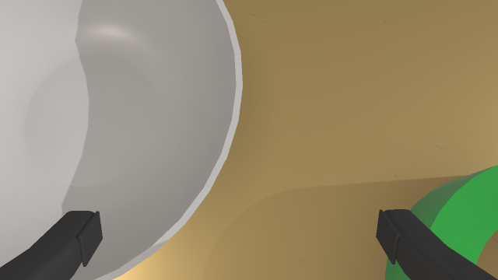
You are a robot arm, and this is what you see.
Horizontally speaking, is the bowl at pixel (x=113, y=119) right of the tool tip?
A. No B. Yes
A.
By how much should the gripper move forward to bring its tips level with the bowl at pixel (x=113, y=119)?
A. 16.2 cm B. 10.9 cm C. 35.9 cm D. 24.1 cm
B.
